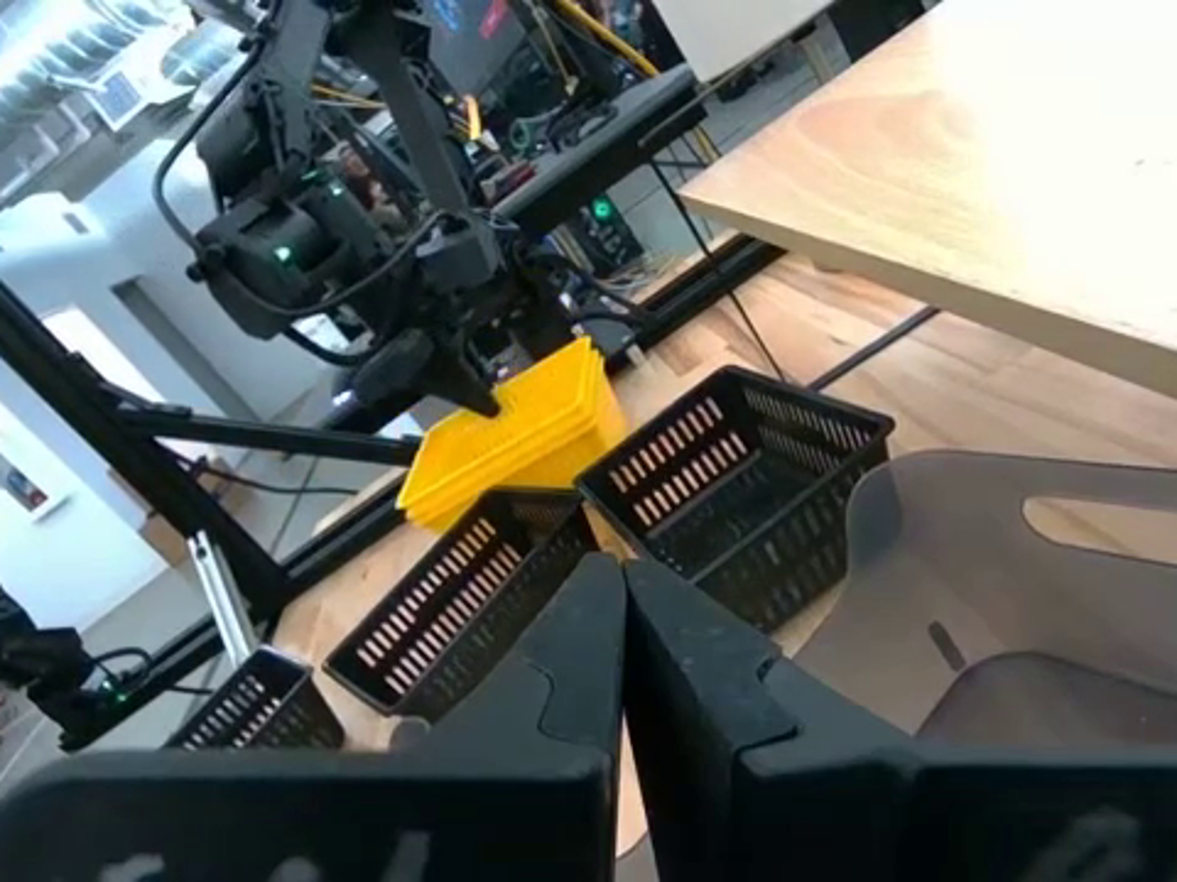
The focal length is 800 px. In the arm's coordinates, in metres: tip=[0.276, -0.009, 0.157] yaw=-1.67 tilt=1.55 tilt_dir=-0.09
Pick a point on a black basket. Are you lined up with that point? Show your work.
Black basket: at (435, 665)
Going straight down, the gripper lands at: (710, 691)
Offset right in the picture ≈ -0.169 m
Offset up in the picture ≈ 0.244 m
Picture right, in the arm's axes = (cos(yaw), sin(yaw)) = (cos(-1.67), sin(-1.67)) = (-0.099, -0.995)
Picture up, in the arm's axes = (-sin(yaw), cos(yaw)) = (0.995, -0.099)
Move = offset right × picture right + offset up × picture up = -0.169 × (-0.099, -0.995) + 0.244 × (0.995, -0.099) = (0.260, 0.144) m
New position = tip + move = (0.276, -0.009) + (0.260, 0.144) = (0.536, 0.135) m
Length of the move = √(0.260² + 0.144²) = 0.297 m
Lined up (within 0.02 m)? 0.297 ≥ 0.02, so no
